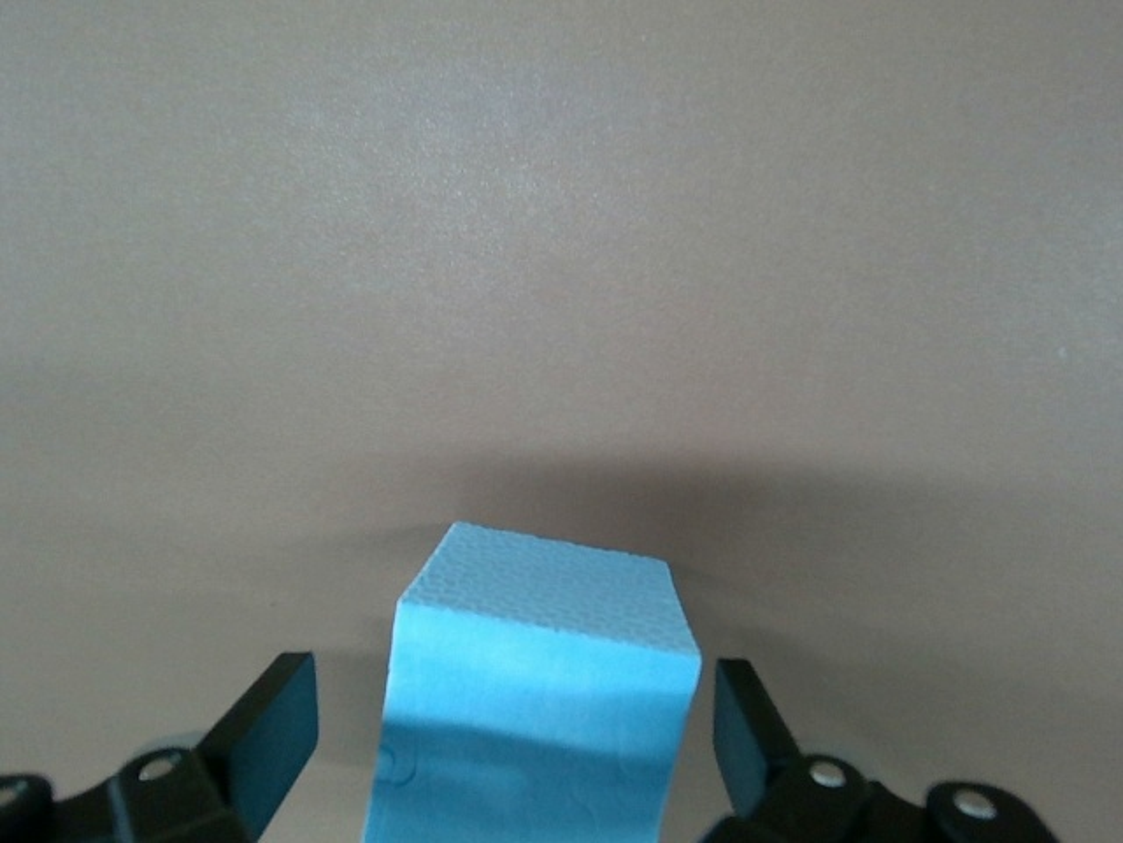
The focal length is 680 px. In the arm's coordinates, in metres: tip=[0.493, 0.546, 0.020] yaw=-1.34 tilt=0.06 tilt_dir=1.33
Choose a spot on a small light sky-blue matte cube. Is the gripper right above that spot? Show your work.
Small light sky-blue matte cube: at (536, 694)
Going straight down, the gripper lands at: (521, 671)
Offset right in the picture: about 0.007 m
Offset up in the picture: about 0.011 m, ignoring height (the point only appears below the landing spot because of the viewpoint)
Picture right, in the arm's axes = (cos(yaw), sin(yaw)) = (cos(-1.34), sin(-1.34)) = (0.229, -0.973)
Picture up, in the arm's axes = (-sin(yaw), cos(yaw)) = (0.973, 0.229)
Move = offset right * picture right + offset up * picture up = 0.007 * (0.229, -0.973) + 0.011 * (0.973, 0.229) = (0.012, -0.004) m
New position = tip + move = (0.493, 0.546) + (0.012, -0.004) = (0.505, 0.542) m
Length of the move = sqrt(0.012^2 + (-0.004)^2) = 0.013 m
Lined up (within 0.02 m)? 0.013 < 0.02, so yes
